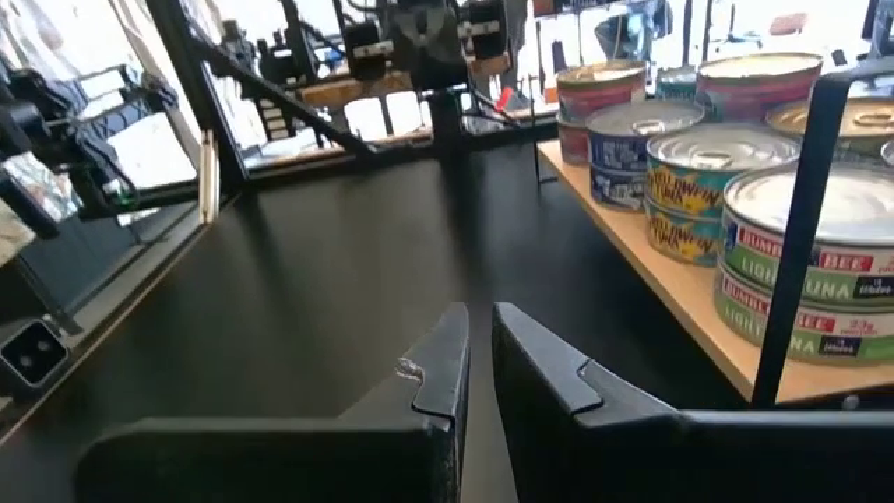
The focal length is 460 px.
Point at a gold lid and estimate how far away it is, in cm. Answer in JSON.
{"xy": [868, 119], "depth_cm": 27.4}
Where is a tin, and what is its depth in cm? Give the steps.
Position in the image: (604, 84)
Opposite edges: (559, 99), (644, 81)
Size in the image = sqrt((644 - 559)^2 + (99 - 81)^2) = 87 px
True size: about 7.5 cm
Distance = focal length * true size / size in the image = 460 * 7.5 / 87 = 39.7 cm
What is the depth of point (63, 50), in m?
2.69
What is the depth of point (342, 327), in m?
0.37
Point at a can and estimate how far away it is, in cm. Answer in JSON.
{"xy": [706, 152], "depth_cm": 27.2}
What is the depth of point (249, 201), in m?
0.71
